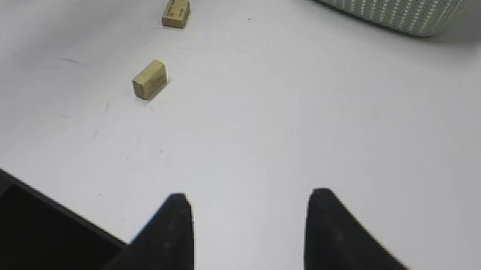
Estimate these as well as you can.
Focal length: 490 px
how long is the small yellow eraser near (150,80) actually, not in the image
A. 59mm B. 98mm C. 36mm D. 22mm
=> C
